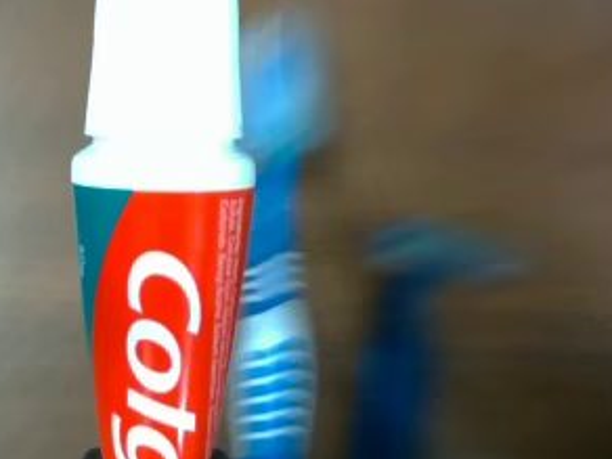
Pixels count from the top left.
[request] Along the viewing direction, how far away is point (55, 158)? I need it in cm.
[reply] 18.2
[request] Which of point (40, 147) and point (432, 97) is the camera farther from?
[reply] point (432, 97)
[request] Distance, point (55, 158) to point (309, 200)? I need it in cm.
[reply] 7.3
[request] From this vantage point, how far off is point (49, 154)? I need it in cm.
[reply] 18.1
